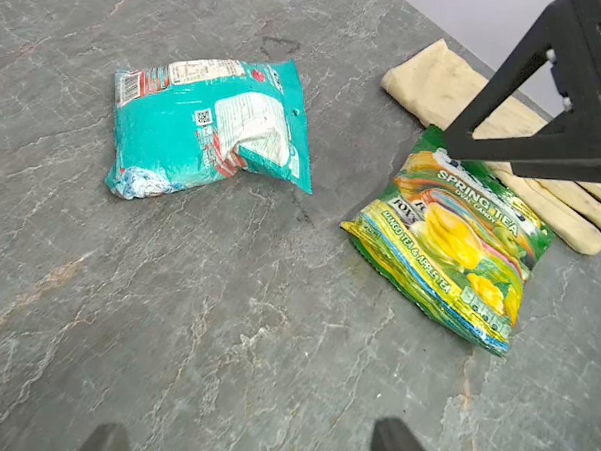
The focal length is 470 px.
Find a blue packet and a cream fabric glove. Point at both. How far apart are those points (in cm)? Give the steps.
Blue packet: at (208, 117), depth ≈ 34.8 cm
Cream fabric glove: at (433, 83), depth ≈ 50.1 cm
Difference in the image plane ≈ 23.7 cm
Depth difference = 50.1 - 34.8 = 15.3 cm
Distance = sqrt(difference in the image plane^2 + depth difference^2) = sqrt(23.7^2 + 15.3^2) = 28.2 cm
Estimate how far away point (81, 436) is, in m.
0.247
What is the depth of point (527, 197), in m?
0.425
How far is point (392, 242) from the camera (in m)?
0.335
